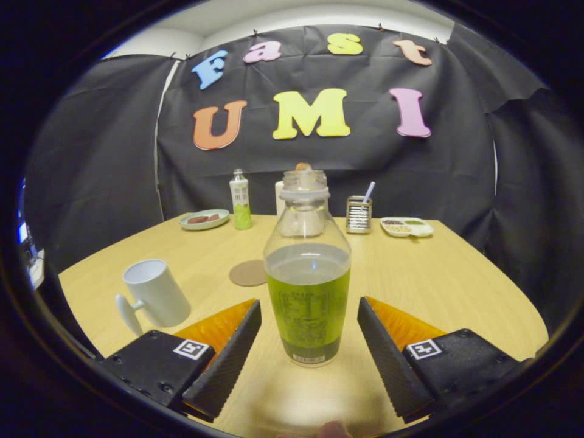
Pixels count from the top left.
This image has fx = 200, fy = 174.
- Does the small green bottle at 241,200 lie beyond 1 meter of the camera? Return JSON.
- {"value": false}
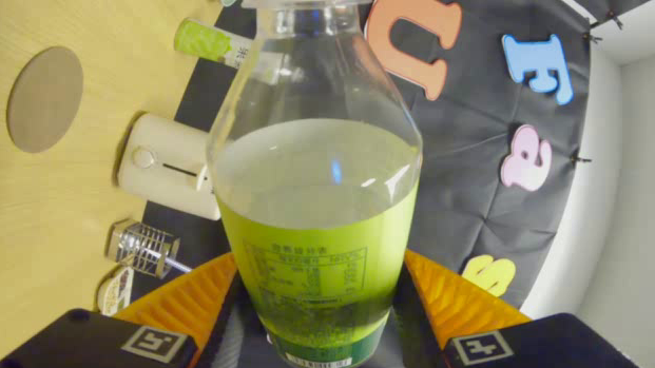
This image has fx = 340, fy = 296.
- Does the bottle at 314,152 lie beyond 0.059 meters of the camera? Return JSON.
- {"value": true}
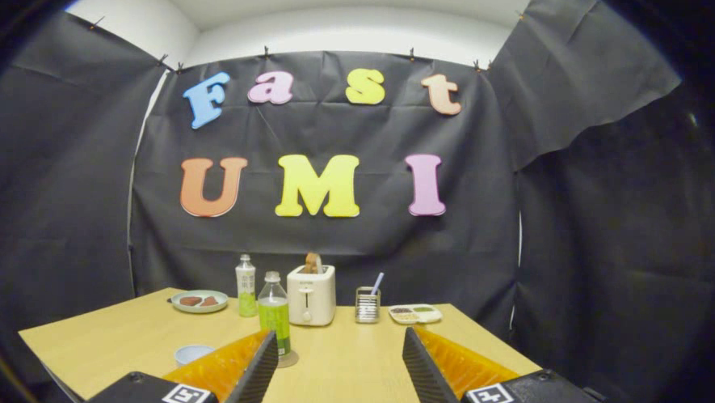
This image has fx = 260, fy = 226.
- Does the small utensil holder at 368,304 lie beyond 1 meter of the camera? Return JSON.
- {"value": false}
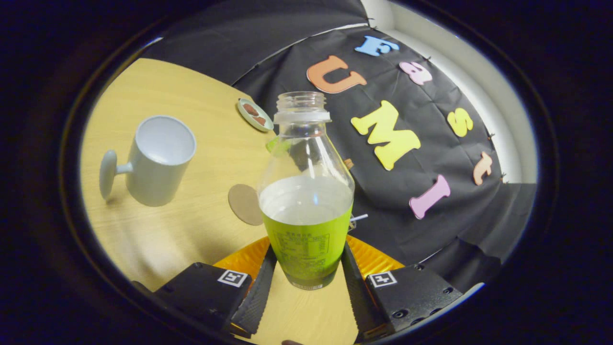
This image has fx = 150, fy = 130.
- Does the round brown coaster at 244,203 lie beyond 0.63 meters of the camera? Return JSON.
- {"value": false}
